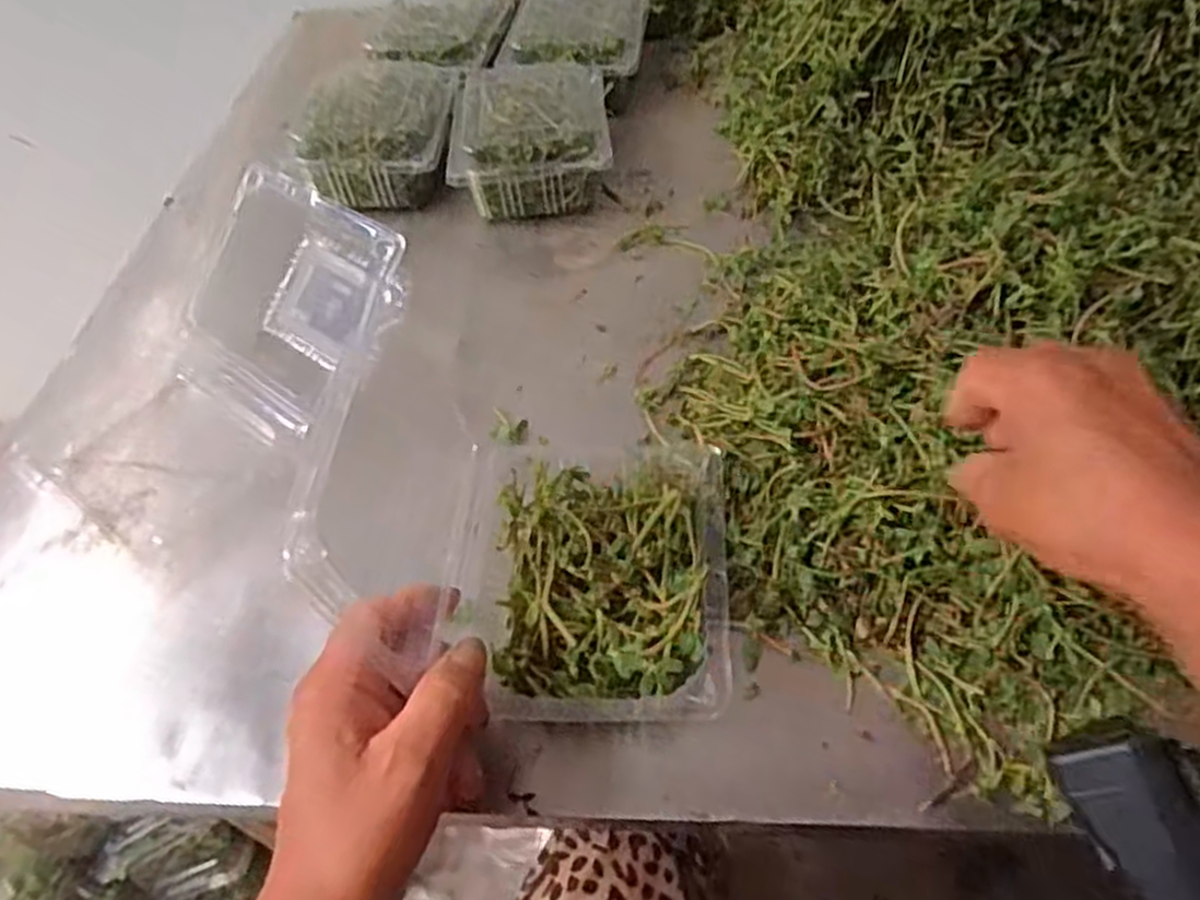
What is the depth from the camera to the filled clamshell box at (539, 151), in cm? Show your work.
Edge pixels: (447, 157), (612, 156)
Actual span parallel to the image plane ≈ 12.3 cm
Span in pixels = √((612 - 447)² + (157 - 156)²) = 165 px
Focal length ≈ 830 px
Depth = focal length × actual span / span in pixels = 830 × 12.3 / 165 = 61.9 cm
